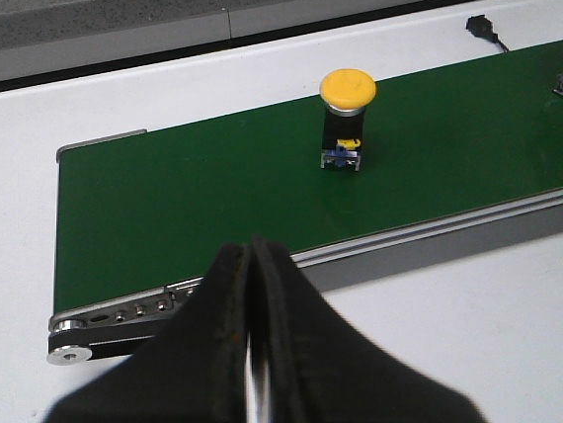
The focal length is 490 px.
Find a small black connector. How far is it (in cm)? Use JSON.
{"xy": [478, 25], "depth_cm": 57.6}
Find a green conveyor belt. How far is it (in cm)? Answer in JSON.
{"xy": [462, 136], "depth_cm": 39.1}
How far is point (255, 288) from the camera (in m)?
0.100
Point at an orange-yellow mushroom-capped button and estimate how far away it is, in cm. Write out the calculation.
Pixel: (347, 89)
Opposite edges: (320, 89), (375, 89)
Size in pixels = 375 − 320 = 55 px
Physical size ≈ 3.6 cm
Depth = focal length × physical size / size in pixels = 490 × 3.6 / 55 = 32.1 cm
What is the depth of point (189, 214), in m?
0.367
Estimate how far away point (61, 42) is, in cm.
55.2
